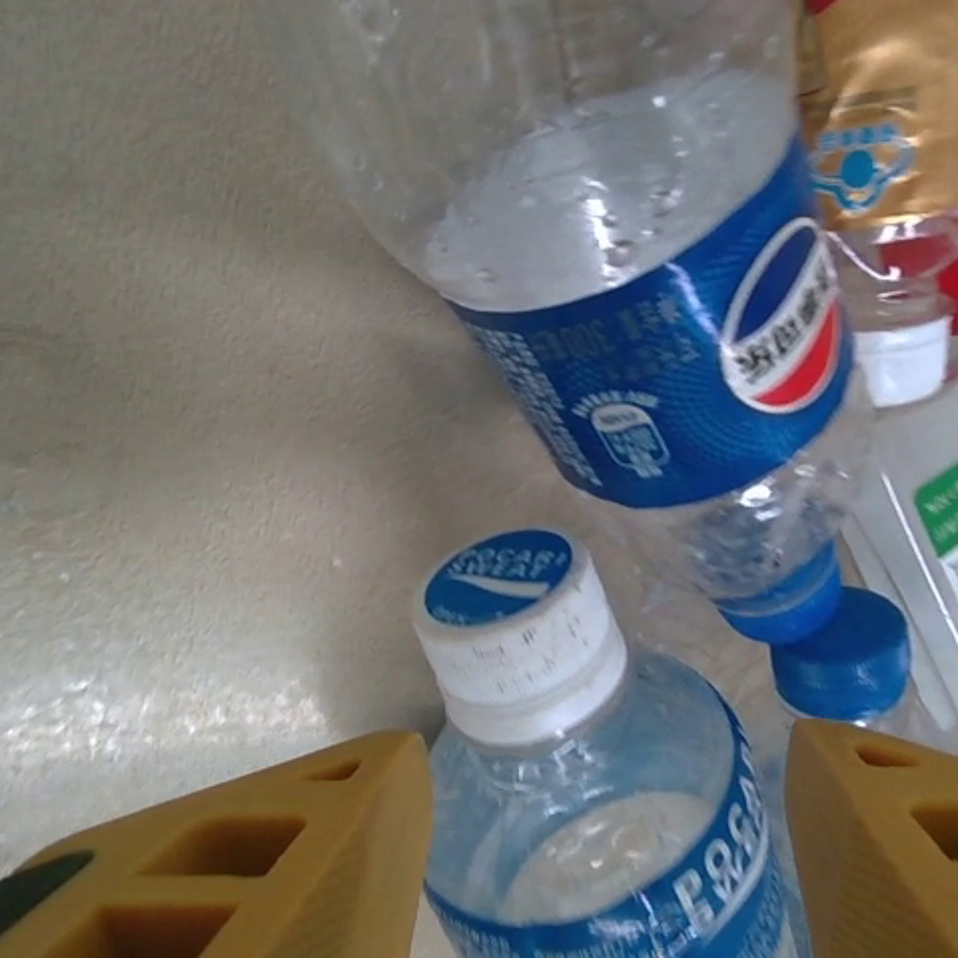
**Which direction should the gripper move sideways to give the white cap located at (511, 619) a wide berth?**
Right.

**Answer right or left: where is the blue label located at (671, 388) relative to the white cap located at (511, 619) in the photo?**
Right.

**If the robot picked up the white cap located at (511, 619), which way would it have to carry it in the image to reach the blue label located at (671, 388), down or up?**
Up.

